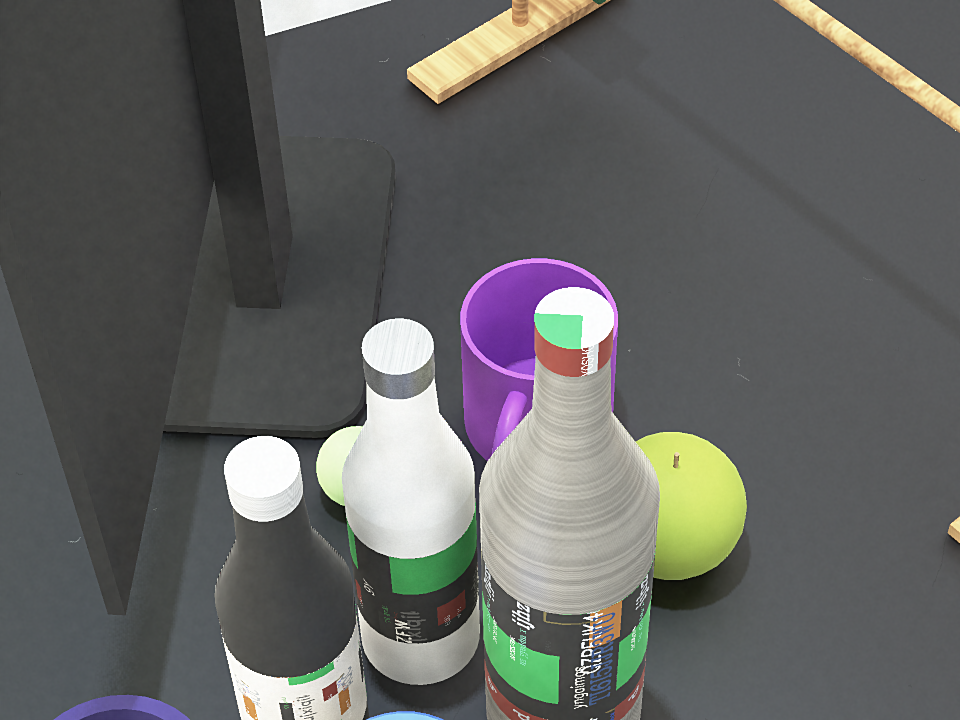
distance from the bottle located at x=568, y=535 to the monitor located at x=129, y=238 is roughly 23 centimetres
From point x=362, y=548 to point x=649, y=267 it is 32 centimetres.
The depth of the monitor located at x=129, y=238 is 89 centimetres.
